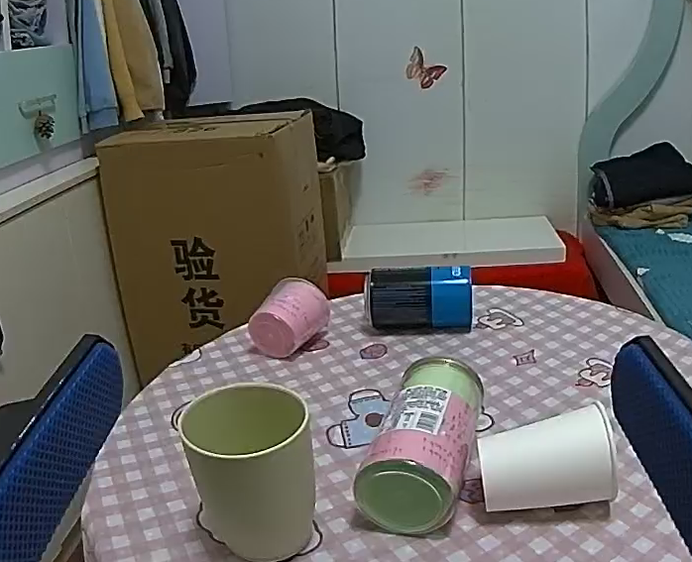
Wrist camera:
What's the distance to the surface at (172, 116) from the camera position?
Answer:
69.1 inches.
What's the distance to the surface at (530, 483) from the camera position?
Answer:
14.8 inches.
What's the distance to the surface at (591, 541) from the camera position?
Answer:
14.2 inches.
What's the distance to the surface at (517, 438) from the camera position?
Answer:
15.4 inches.
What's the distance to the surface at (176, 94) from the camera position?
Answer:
68.3 inches.
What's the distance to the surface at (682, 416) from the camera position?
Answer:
3.4 inches.
